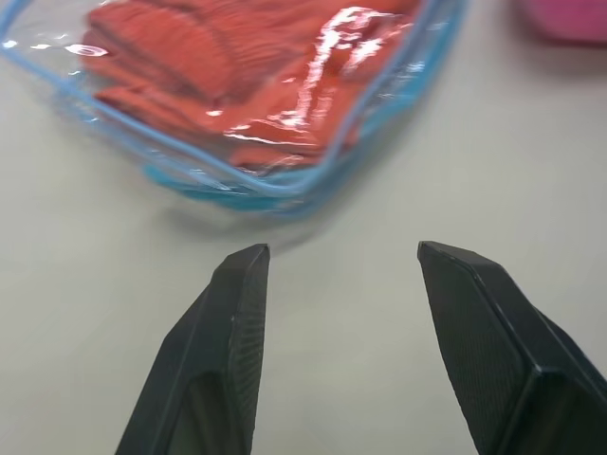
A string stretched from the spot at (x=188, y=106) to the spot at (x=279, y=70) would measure 4.8 centimetres.
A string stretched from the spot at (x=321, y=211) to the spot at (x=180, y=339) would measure 12.4 centimetres.
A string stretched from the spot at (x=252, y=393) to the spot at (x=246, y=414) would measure 0.5 centimetres.
